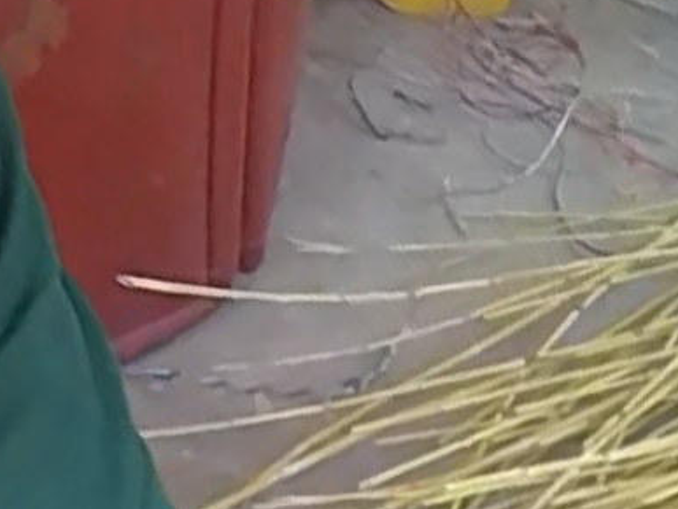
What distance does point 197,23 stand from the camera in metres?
1.019

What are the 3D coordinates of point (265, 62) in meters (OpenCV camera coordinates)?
(-0.066, -0.177, 1.167)

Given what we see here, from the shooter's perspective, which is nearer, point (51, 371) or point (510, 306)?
point (51, 371)

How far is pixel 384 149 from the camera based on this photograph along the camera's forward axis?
1.600 m

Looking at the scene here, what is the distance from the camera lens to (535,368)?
112.5 cm

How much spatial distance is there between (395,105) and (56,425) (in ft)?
4.678

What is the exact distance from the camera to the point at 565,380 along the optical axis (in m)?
1.121

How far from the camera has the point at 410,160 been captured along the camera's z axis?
1588 mm

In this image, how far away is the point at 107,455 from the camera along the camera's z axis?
0.870 feet

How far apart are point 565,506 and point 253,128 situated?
1.513ft

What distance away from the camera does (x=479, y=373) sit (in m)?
1.141

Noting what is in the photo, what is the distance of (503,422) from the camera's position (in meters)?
1.099

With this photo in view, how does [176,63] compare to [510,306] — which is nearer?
[176,63]

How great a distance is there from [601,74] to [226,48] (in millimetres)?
810

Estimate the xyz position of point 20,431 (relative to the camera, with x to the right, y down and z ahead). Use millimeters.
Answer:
(-61, 34, 248)

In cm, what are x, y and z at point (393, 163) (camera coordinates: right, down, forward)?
(6.9, -11.4, 157.5)

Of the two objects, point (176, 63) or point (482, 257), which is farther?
point (482, 257)

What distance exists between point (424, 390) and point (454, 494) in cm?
11.2

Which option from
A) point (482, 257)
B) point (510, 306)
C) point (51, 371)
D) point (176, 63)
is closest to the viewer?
point (51, 371)

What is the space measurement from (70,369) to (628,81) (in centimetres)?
155.0

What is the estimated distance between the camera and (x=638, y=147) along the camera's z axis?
1.602m

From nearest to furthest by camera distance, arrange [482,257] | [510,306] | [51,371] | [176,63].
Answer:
[51,371] → [176,63] → [510,306] → [482,257]

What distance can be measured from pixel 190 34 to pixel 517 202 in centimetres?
62.5
